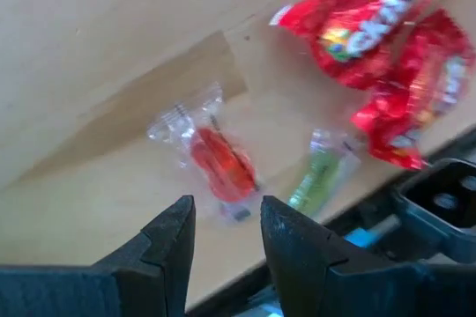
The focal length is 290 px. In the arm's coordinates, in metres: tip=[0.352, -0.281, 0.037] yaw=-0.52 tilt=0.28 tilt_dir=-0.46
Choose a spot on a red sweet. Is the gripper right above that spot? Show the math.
Red sweet: at (417, 92)
Where the gripper would land: (201, 171)
Error right in the picture ≈ 0.101 m
Error up in the picture ≈ 0.041 m
Picture right, in the arm's axes = (cos(yaw), sin(yaw)) = (cos(-0.52), sin(-0.52)) = (0.868, -0.497)
Picture up, in the arm's axes = (-sin(yaw), cos(yaw)) = (0.497, 0.868)
Move = error right × picture right + error up × picture up = 0.101 × (0.868, -0.497) + 0.041 × (0.497, 0.868) = (0.108, -0.015) m
Target = tip + move = (0.352, -0.281) + (0.108, -0.015) = (0.460, -0.296) m
Distance to move = √(0.108² + (-0.015)²) = 0.109 m
Lined up (within 0.02 m)? 0.109 ≥ 0.02, so no
